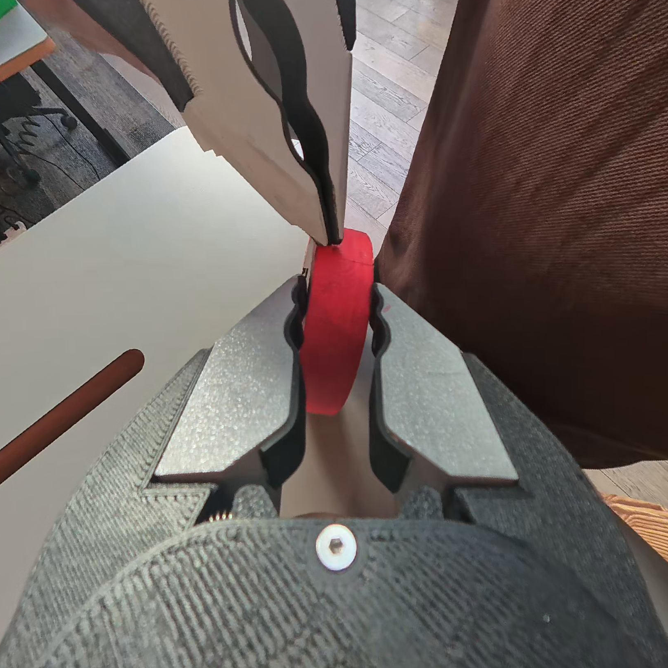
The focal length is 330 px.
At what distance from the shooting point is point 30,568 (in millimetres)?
204

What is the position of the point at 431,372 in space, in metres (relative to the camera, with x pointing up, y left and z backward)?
(-0.010, -0.026, -0.087)

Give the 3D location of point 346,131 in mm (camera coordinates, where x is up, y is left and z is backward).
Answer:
(73, -5, -115)

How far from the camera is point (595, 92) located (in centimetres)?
11.0

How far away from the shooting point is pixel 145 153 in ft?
0.963

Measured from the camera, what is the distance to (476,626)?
0.145ft

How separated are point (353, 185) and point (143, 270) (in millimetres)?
1380

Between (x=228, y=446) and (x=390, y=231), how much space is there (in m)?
0.283

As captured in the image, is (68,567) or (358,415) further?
(358,415)

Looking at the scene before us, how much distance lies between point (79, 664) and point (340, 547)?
0.112 ft

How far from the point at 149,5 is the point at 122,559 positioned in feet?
0.394

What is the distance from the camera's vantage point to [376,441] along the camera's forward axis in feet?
0.249

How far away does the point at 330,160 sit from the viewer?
11.4 centimetres

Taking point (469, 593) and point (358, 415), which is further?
point (358, 415)

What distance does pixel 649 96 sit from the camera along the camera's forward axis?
0.323 feet

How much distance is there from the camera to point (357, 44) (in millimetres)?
1744

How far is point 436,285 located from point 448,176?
0.072 metres

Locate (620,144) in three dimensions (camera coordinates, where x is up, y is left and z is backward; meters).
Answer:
(0.066, -0.099, -0.109)

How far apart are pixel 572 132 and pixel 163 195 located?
0.938ft

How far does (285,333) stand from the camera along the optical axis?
0.332 feet

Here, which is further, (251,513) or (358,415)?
(358,415)
